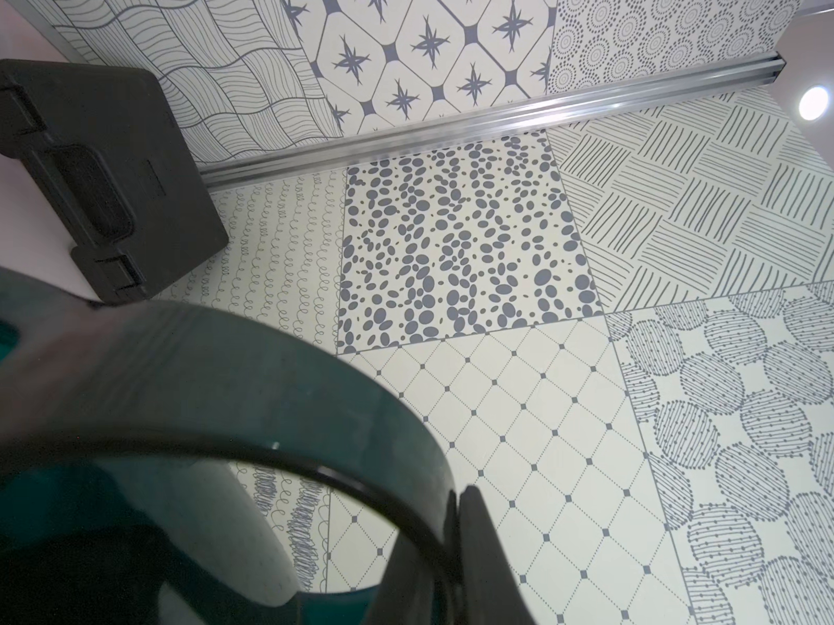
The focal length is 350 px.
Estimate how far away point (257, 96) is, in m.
0.521
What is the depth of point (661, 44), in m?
0.508
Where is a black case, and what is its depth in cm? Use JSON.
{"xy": [83, 120], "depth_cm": 36.7}
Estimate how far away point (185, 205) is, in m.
0.488
